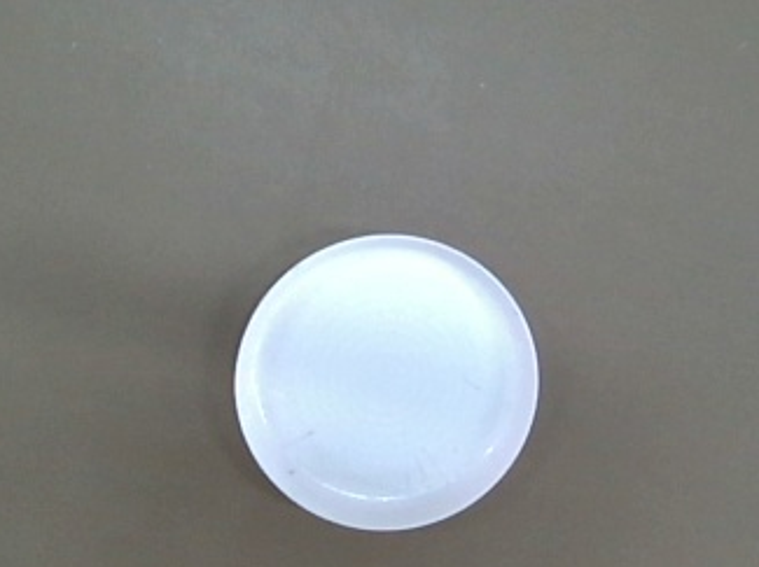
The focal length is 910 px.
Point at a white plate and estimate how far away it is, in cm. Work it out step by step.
Position in the image: (386, 381)
Opposite edges: (237, 382), (535, 382)
Span in pixels = 535 − 237 = 298 px
Real span ≈ 18.4 cm
Depth = focal length × real span ÷ span in pixels = 910 × 18.4 ÷ 298 = 56.2 cm
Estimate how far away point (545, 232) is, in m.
0.559
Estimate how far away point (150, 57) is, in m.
0.531
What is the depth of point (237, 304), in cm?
55.9
